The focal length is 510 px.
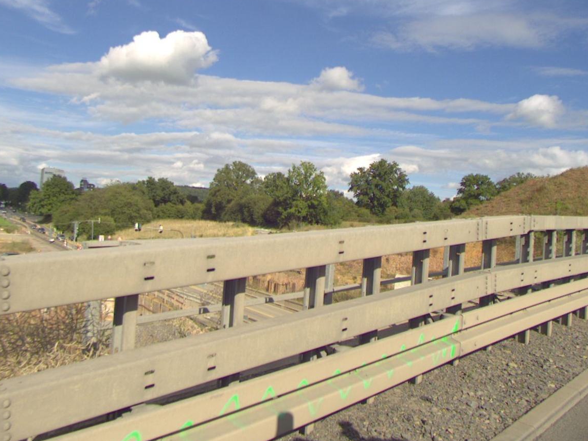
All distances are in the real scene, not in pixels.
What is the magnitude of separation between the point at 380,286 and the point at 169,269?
35.2 meters

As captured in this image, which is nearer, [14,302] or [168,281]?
[14,302]

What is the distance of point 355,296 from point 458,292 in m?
14.0

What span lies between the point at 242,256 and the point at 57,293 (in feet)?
95.5

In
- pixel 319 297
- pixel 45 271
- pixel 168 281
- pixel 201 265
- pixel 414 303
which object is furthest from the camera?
pixel 201 265

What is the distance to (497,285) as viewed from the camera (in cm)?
4415

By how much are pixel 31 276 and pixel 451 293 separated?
4449cm

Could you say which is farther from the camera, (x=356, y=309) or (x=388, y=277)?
(x=356, y=309)

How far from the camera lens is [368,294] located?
147 feet

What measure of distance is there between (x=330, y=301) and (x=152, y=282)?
77.7 ft

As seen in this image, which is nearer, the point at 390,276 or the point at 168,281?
the point at 390,276

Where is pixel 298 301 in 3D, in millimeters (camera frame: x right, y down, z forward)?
(295, 6929, 46239)

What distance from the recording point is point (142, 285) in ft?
172

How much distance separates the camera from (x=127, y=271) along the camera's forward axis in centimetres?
6623

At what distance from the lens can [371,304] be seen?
42.3 metres

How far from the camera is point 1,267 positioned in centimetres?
5248

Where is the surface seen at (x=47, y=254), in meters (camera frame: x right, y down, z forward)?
(-37.60, 5.09, 75.24)

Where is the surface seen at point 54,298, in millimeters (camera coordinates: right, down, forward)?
(-23337, 7333, 48250)

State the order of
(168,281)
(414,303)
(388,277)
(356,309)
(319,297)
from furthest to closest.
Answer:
(168,281), (319,297), (414,303), (356,309), (388,277)

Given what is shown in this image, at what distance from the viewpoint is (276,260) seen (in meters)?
73.6

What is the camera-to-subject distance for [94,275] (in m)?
59.6

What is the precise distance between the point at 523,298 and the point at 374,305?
1370 inches

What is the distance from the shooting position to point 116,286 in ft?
169
